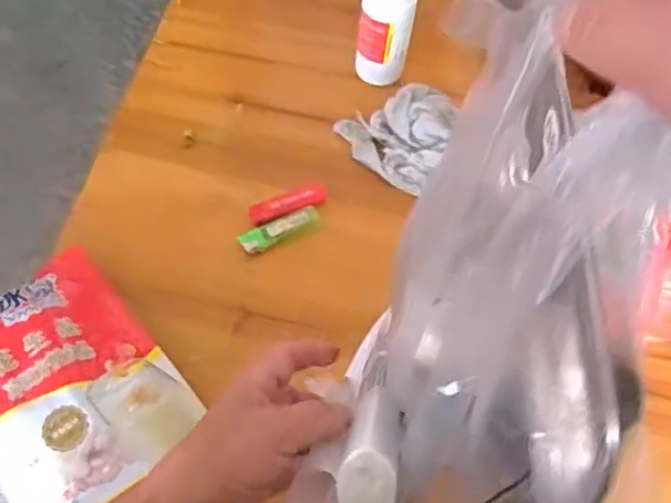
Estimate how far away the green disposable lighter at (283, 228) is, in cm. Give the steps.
Opposite edges: (239, 246), (319, 216)
Actual size ≈ 7.9 cm
Size in the image = √((319 - 239)² + (246 - 216)²) = 85 px
Focal length ≈ 690 px
Depth = focal length × actual size / size in the image = 690 × 7.9 / 85 = 64.1 cm
